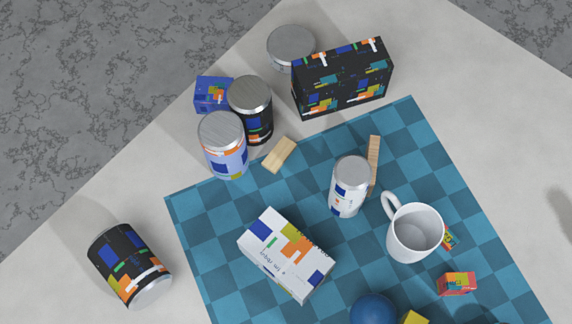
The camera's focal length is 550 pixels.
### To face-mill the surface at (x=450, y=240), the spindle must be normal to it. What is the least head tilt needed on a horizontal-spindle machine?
Approximately 90 deg

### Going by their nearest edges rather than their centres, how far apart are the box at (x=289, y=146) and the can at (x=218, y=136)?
Approximately 2.0 cm

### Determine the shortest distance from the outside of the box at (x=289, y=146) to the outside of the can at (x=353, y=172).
Approximately 9.0 cm

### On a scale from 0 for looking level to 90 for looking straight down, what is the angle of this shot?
Approximately 67 deg

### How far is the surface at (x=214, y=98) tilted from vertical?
Approximately 90 deg

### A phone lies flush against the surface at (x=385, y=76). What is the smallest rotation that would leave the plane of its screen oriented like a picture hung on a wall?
Approximately 0 deg

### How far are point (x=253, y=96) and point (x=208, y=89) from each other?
Approximately 12.7 cm

